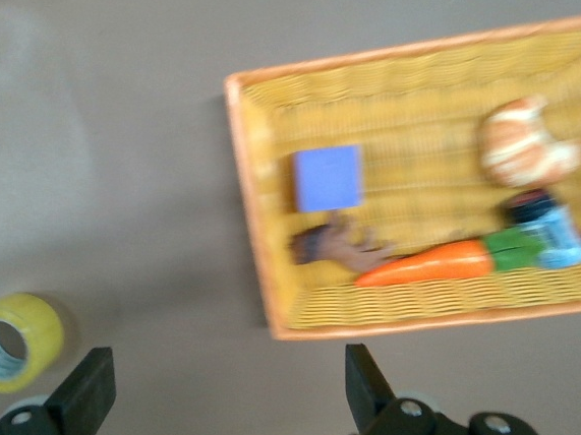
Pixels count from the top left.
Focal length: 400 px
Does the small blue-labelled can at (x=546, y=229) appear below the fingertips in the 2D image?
no
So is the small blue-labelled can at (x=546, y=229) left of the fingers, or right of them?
right
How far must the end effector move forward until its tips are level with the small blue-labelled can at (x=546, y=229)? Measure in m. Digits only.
0.239
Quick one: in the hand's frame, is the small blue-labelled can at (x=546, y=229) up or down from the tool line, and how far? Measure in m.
up 0.010
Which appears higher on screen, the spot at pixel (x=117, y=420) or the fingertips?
the fingertips
